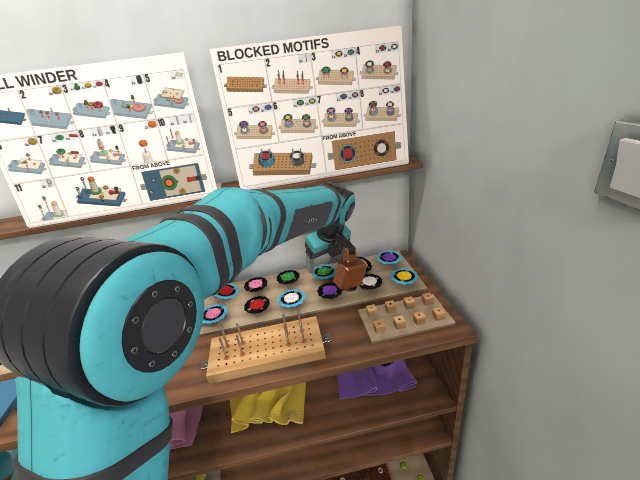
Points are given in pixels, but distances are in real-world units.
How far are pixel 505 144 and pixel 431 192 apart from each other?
300 millimetres

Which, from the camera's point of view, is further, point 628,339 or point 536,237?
point 536,237

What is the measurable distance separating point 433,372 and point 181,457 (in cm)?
70.4

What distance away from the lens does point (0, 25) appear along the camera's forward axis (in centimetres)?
66.0

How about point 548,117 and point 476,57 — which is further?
point 476,57

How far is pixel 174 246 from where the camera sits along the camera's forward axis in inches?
11.64

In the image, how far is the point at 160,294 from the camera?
0.807 ft

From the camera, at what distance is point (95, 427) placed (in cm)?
23.0

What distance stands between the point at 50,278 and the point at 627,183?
0.537 m

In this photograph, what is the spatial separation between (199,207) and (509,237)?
518 millimetres

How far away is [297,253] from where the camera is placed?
1.020m

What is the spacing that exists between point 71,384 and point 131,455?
0.085 metres

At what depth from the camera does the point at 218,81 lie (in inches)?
28.28

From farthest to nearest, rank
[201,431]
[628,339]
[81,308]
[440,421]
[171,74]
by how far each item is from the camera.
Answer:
[440,421] > [201,431] > [171,74] > [628,339] > [81,308]

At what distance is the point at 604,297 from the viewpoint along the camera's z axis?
0.428m

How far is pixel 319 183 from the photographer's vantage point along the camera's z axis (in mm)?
813

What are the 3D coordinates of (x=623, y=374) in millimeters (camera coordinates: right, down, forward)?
(383, 170, 422)

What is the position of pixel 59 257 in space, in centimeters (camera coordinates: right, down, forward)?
(-18.6, 1.2, 23.8)

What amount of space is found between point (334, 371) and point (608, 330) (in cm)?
46.7

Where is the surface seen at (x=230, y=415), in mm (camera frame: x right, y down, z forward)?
(-246, 482, 918)

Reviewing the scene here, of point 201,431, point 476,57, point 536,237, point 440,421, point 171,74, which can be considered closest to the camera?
point 536,237

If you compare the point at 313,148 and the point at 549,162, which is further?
the point at 313,148

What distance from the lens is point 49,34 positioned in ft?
2.229
